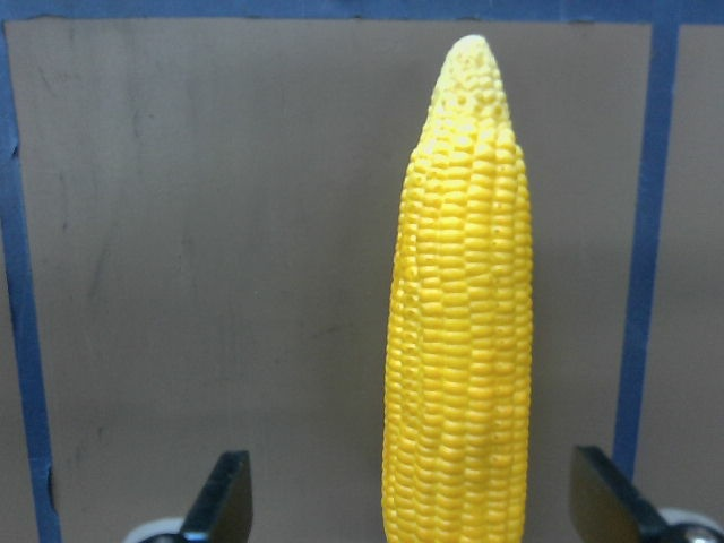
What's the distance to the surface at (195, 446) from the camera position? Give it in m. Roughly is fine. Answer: 0.21 meters from the camera.
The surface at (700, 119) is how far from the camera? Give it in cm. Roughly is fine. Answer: Roughly 19 centimeters from the viewpoint.
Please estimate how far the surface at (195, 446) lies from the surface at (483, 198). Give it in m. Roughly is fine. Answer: They're about 0.15 meters apart.
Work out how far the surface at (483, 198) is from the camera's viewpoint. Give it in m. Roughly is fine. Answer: The surface at (483, 198) sits about 0.16 meters away.
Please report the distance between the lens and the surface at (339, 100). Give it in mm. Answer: 189 millimeters or so.
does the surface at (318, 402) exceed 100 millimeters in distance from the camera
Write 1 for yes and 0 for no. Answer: 1
